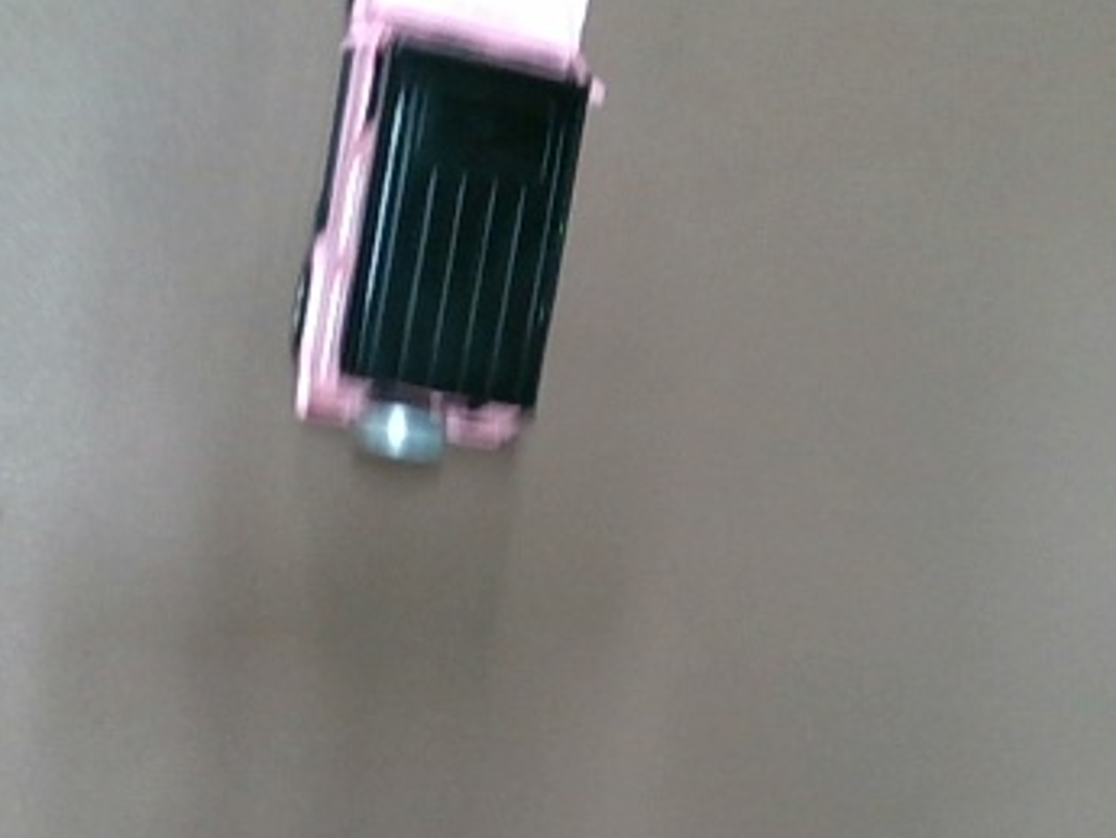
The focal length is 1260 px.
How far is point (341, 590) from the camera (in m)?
0.305
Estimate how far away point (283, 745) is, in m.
0.307
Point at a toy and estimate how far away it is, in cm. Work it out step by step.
Pixel: (464, 79)
Endpoints: (331, 138), (574, 176)
Span in the image = sqrt((574 - 331)^2 + (176 - 138)^2) = 246 px
Actual span: about 4.9 cm
Distance = focal length * actual span / span in the image = 1260 * 4.9 / 246 = 25.1 cm
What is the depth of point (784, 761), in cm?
33.6
